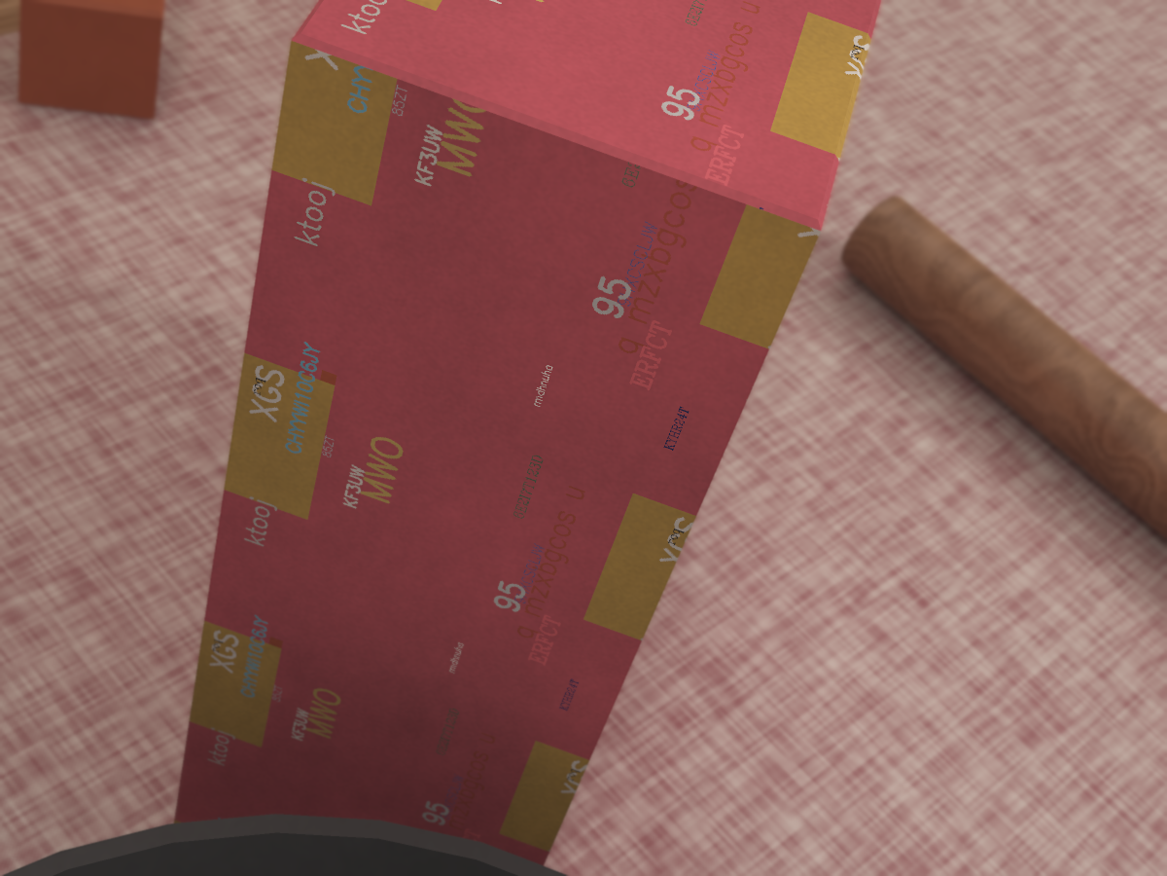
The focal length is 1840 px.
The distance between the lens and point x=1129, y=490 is 19 in.
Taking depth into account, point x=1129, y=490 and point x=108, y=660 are 10 in apart.
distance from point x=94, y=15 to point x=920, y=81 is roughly 11 in
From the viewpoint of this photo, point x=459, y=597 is 11 in away.
